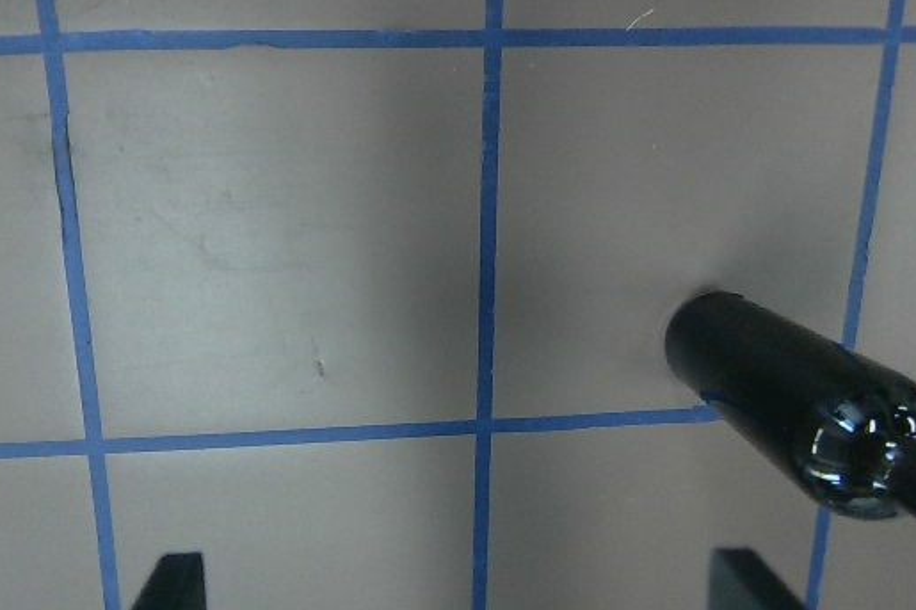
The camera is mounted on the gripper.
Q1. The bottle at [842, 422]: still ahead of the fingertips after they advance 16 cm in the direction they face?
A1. yes

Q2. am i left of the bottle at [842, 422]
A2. yes

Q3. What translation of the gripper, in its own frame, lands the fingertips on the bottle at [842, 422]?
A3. right: 19.0 cm, then down: 3.0 cm, then forward: 20.2 cm

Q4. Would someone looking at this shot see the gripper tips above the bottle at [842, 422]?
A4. no

